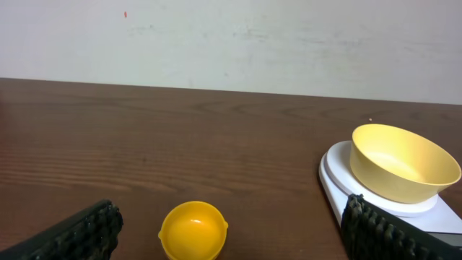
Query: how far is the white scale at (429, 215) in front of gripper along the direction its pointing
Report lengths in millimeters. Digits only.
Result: 137
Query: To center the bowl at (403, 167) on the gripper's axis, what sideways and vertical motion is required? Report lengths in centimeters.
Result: 24.2 to the right / 12.0 down
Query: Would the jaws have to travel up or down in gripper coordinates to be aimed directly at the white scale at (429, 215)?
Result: down
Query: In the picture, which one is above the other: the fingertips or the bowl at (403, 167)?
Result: the bowl at (403, 167)
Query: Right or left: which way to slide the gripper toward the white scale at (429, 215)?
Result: right
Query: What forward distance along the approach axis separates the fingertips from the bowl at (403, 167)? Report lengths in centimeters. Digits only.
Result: 20.3
